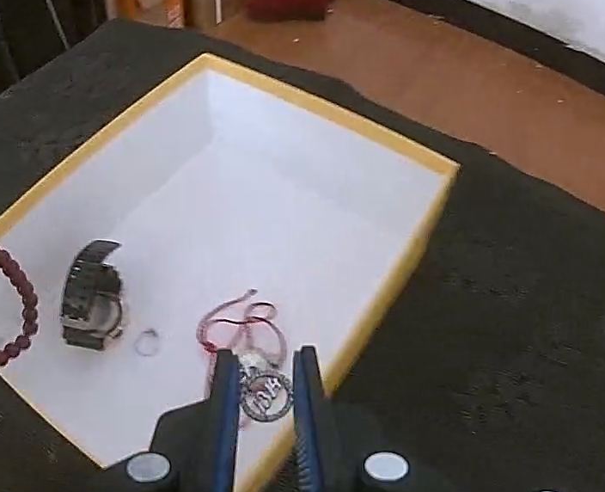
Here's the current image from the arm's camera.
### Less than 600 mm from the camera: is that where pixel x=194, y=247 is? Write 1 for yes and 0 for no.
1

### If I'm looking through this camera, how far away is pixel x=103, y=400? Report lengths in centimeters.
roughly 35.9 cm

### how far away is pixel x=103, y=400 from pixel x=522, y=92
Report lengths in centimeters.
roughly 140.6 cm

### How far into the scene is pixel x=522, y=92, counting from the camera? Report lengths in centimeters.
roughly 138.4 cm

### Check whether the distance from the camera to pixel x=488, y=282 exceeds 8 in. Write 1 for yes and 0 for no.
1

